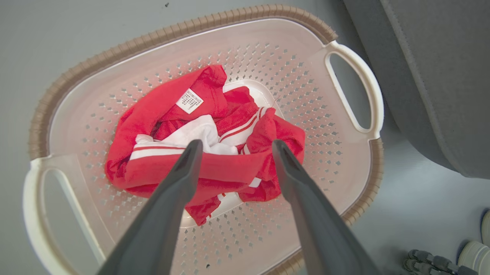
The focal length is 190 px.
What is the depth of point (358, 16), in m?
0.340
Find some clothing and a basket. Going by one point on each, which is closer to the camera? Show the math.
Clothing: pixel (142, 157), depth ≈ 18.7 cm
Basket: pixel (273, 45), depth ≈ 24.0 cm
Compare the depths: 18.7 < 24.0
Answer: clothing
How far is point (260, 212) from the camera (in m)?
0.240
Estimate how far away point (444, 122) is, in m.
0.258
